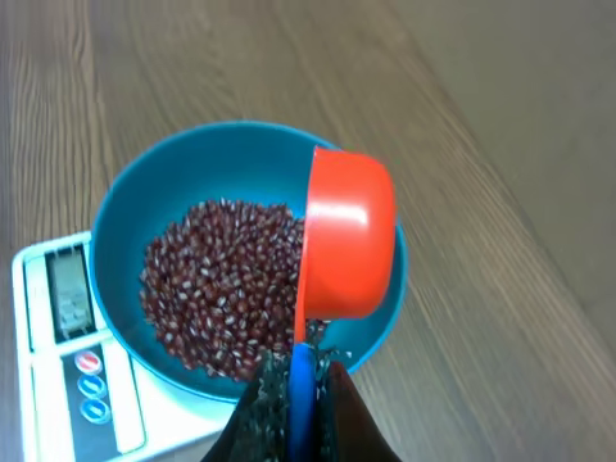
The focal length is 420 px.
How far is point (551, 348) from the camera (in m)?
0.350
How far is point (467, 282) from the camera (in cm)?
36.5
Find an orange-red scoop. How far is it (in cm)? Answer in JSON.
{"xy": [348, 248], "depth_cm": 12.7}
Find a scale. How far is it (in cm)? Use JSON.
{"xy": [105, 415], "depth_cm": 23.9}
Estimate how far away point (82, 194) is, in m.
0.327
